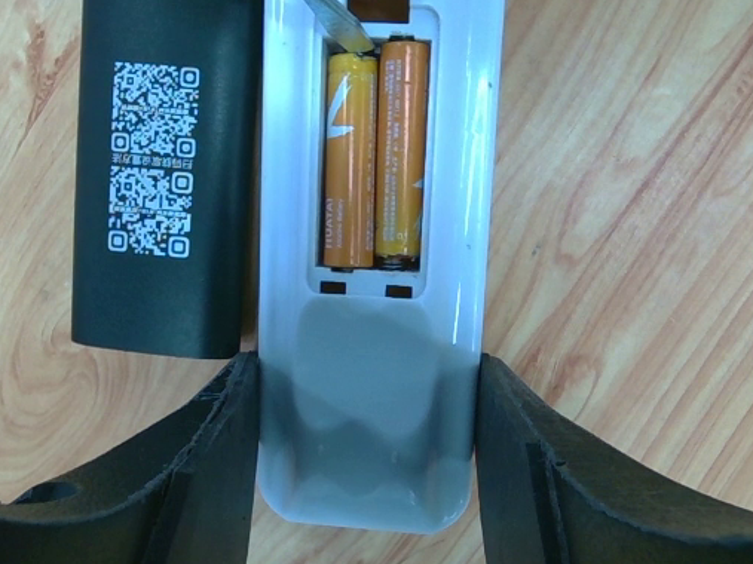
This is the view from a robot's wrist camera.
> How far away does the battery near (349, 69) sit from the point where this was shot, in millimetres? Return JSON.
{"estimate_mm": 124}
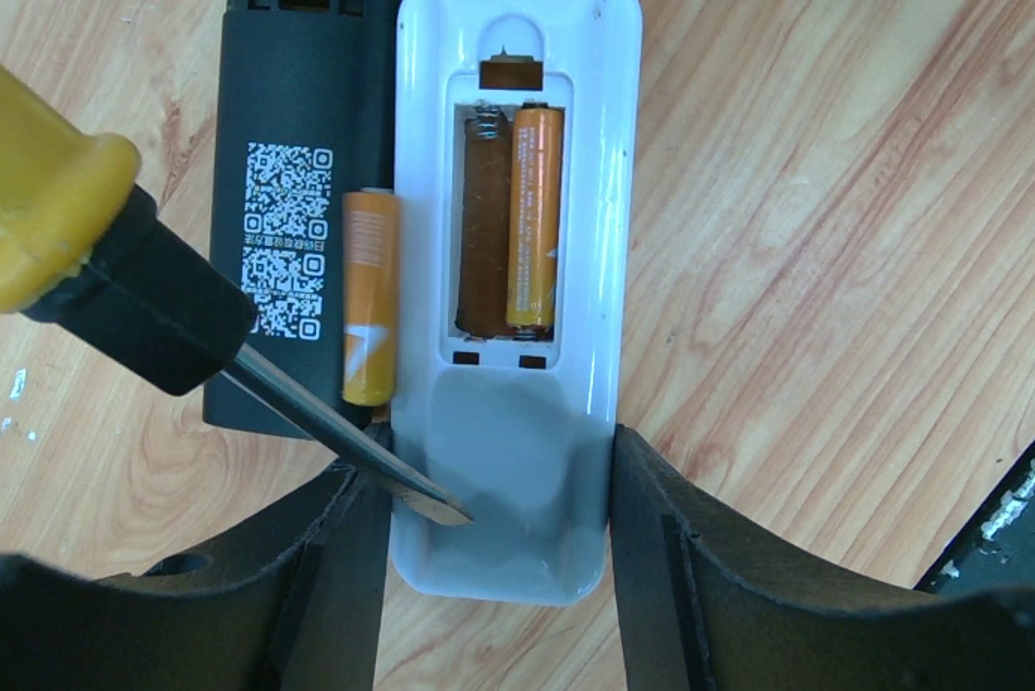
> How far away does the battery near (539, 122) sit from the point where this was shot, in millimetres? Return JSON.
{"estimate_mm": 122}
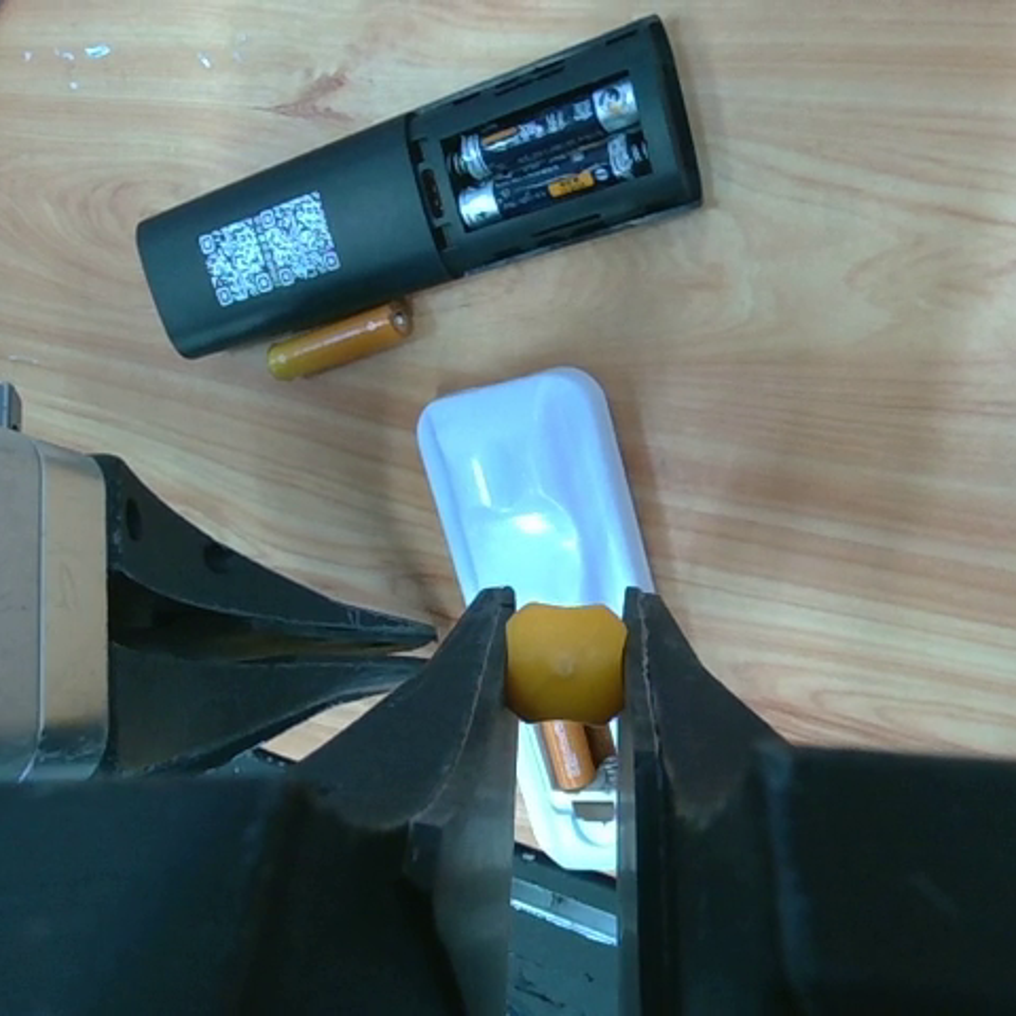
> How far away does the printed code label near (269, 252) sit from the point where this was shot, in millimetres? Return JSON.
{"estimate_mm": 228}
